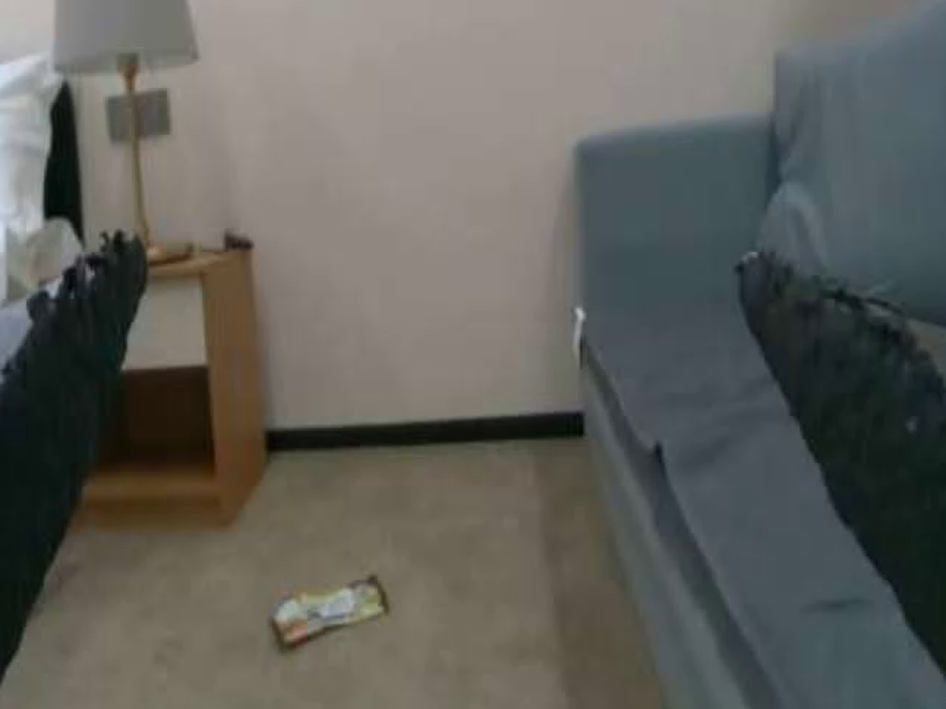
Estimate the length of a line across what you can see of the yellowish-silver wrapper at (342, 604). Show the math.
Actual span ≈ 20.4 cm
Opposite edges: (271, 629), (383, 590)
Span in pixels = √((383 − 271)² + (629 − 590)²) = 119 px
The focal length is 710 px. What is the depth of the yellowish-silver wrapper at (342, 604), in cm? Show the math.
Distance = focal length × actual span ÷ span in pixels = 710 × 20.4 ÷ 119 = 121.7 cm
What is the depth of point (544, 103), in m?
1.75
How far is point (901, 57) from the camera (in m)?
1.15
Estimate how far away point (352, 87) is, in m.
1.82
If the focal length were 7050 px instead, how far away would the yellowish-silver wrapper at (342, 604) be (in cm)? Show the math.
Distance = focal length × actual span ÷ span in pixels = 7050 × 20.4 ÷ 119 = 1208.6 cm
